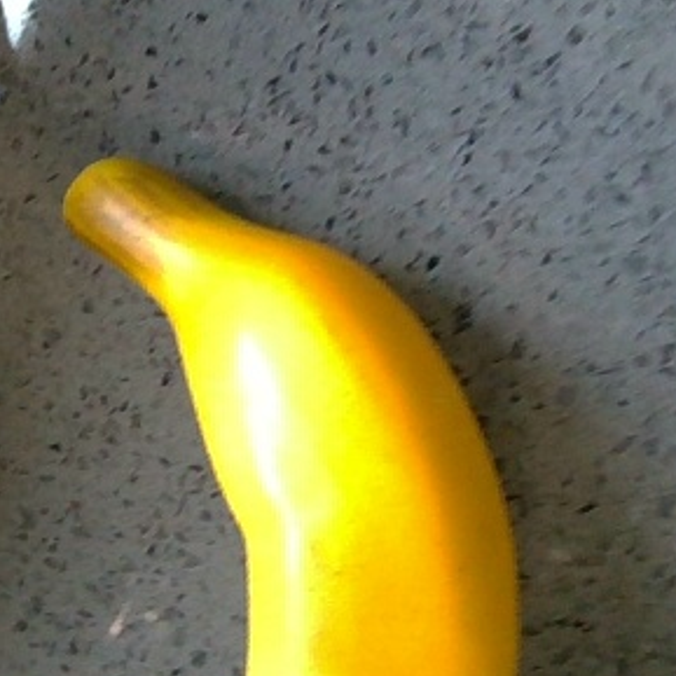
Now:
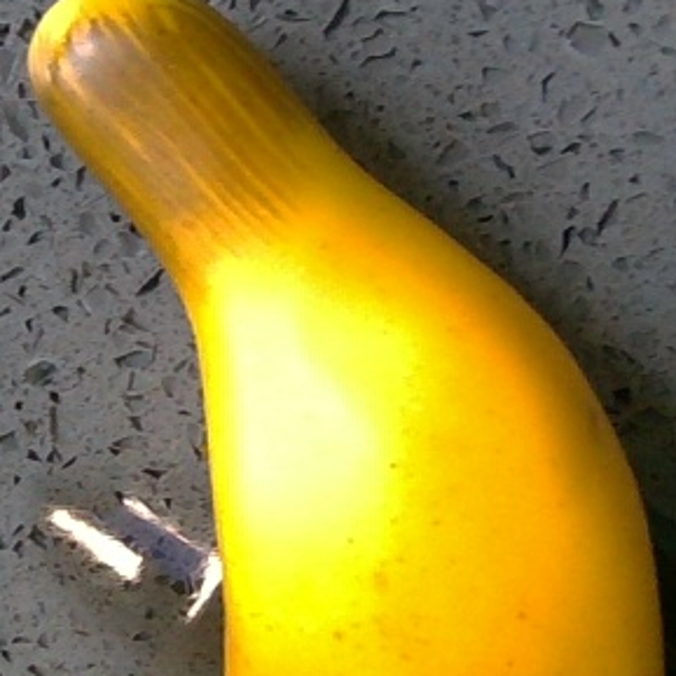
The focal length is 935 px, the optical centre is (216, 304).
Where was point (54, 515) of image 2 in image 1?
out of view
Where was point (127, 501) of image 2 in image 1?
out of view
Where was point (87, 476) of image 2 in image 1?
out of view
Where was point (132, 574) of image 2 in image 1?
out of view
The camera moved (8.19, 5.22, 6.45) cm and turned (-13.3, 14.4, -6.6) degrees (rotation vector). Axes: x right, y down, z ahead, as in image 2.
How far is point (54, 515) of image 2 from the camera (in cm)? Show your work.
Same point in image 1: out of view, so can't triangulate
Depth: about 10.9 cm
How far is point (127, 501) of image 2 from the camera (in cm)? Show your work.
Same point in image 1: out of view, so can't triangulate
Depth: about 10.8 cm
